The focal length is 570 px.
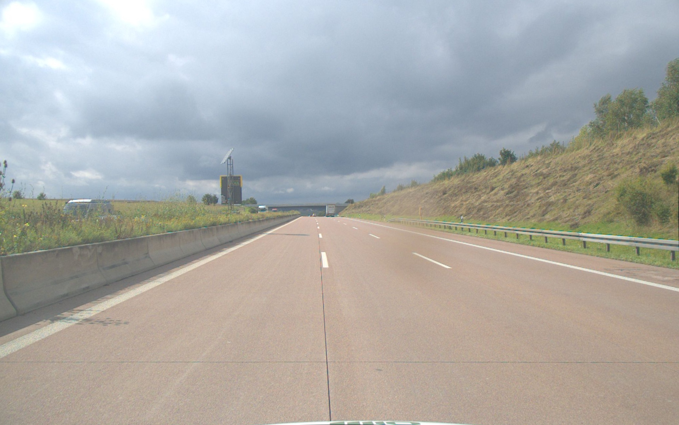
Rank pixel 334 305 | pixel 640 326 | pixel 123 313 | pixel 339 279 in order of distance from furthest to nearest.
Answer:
pixel 339 279 > pixel 334 305 > pixel 123 313 > pixel 640 326

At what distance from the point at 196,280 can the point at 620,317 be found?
27.2 ft

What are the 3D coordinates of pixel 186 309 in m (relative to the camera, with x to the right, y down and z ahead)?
(-2.43, 1.47, 8.76)

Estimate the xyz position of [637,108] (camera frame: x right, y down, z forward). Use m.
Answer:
(28.31, -9.29, 55.30)

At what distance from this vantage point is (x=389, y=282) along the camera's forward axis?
1231 centimetres

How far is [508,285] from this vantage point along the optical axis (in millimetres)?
11982

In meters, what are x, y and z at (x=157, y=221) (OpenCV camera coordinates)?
(-5.73, 0.38, 17.46)

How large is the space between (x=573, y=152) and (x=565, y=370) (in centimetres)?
5222

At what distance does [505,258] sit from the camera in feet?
62.7

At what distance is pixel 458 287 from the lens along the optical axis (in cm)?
1174

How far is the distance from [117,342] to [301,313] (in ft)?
9.02

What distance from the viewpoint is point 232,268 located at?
15.0 meters

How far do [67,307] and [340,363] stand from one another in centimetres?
532

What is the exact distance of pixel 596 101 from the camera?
62174mm

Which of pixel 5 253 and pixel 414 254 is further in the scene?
pixel 414 254

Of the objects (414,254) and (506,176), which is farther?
(506,176)

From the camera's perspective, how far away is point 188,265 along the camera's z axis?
622 inches

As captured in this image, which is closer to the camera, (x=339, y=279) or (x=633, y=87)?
(x=339, y=279)

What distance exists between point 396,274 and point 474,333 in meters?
6.79

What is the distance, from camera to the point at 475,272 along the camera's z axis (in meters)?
14.5

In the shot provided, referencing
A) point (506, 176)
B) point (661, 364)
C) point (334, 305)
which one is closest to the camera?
point (661, 364)

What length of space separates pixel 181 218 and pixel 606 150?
121ft

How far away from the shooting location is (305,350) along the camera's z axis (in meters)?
6.29
